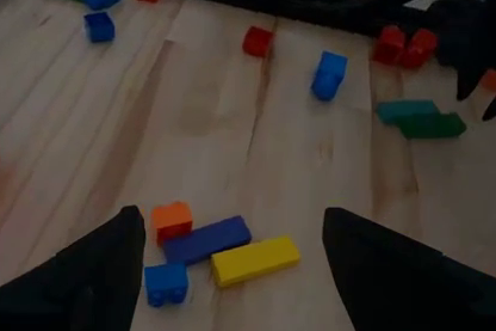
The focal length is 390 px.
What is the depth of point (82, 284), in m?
0.064
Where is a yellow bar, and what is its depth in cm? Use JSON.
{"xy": [242, 263], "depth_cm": 32.4}
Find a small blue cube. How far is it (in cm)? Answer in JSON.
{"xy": [166, 277], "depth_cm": 29.4}
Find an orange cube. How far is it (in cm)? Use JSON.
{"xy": [171, 216], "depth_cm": 32.7}
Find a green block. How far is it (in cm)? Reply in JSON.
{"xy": [438, 126], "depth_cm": 45.9}
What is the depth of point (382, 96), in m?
0.497
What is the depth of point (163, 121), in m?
0.433
